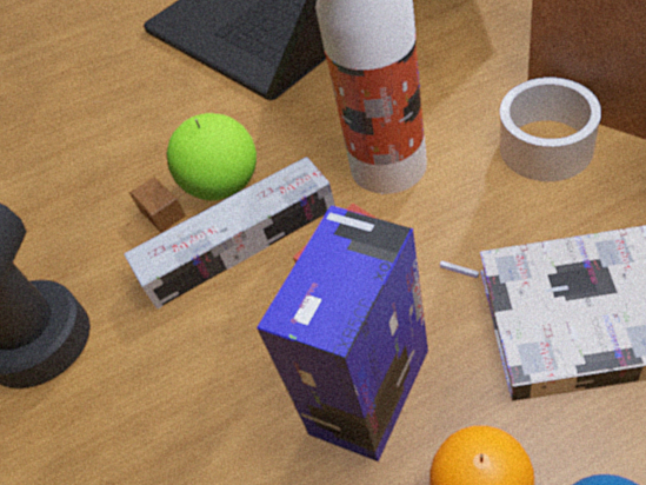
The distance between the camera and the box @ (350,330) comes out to 0.423 metres.
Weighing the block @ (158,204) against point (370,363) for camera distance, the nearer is point (370,363).
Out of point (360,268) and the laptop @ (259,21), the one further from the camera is the laptop @ (259,21).
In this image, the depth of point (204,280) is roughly 0.669 metres.
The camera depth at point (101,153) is 0.804 metres.
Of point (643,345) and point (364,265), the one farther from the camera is point (643,345).
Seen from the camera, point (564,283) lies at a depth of 0.570 metres.
